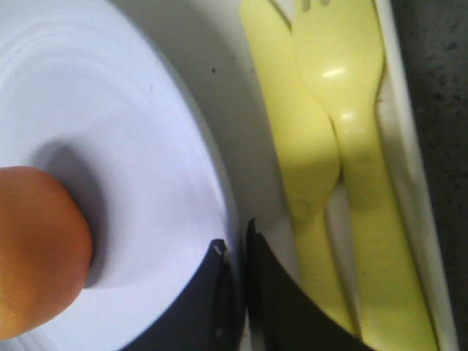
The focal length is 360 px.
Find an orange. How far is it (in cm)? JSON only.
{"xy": [44, 230], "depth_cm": 13.5}
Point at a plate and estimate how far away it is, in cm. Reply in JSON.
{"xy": [98, 112], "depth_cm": 14.6}
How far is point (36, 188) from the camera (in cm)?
14.3
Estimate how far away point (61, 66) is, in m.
0.15
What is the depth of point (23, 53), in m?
0.16
